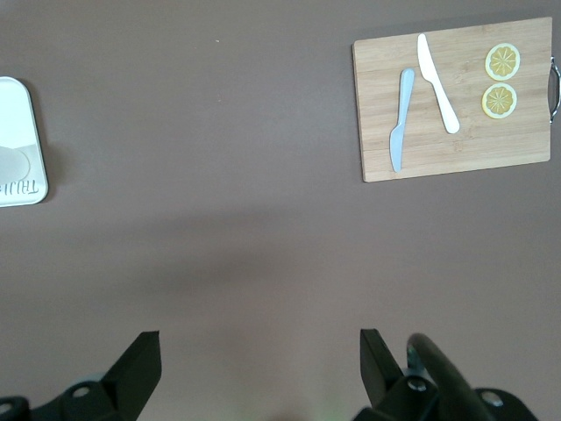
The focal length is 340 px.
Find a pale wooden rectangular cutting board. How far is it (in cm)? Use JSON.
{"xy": [486, 142], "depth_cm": 59.3}
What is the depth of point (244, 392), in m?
0.674
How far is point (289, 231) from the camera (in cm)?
62.6
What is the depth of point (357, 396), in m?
0.676
